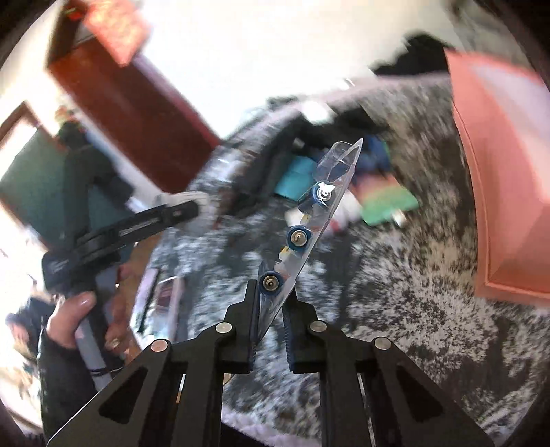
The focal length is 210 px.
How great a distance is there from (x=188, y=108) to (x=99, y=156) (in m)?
1.276

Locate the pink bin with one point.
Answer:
(502, 172)

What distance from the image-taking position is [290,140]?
31.4 cm

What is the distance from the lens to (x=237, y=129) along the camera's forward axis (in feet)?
3.059

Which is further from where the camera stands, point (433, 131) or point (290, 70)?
point (290, 70)

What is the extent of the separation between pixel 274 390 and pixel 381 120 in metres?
0.483

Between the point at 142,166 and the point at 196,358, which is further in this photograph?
the point at 142,166

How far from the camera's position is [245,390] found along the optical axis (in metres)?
0.197

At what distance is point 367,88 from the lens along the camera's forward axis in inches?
18.00

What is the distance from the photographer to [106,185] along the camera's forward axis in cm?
160.2

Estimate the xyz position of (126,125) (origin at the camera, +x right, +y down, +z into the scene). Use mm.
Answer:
(-1130, -851, 1208)

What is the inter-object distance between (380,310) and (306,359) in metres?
0.147

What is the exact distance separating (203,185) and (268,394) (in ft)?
1.840

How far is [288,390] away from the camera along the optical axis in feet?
0.573

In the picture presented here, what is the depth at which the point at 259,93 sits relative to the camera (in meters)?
0.737

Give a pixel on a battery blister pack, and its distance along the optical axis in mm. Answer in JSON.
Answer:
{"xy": [309, 224], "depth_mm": 105}

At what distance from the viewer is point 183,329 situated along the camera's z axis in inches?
12.01

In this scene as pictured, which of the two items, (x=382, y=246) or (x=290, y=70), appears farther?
(x=290, y=70)

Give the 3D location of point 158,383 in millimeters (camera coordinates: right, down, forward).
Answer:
(-36, 48, 48)
